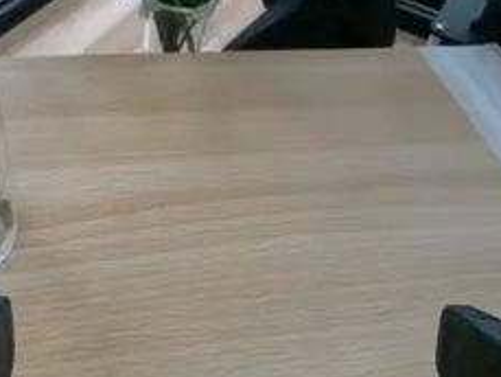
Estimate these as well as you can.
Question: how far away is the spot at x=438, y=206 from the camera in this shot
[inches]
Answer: 12.5

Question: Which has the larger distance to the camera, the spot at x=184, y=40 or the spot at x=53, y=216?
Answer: spot at x=184, y=40

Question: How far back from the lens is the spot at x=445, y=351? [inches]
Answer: 4.3

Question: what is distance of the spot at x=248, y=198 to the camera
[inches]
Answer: 11.7

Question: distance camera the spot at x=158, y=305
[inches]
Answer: 9.9

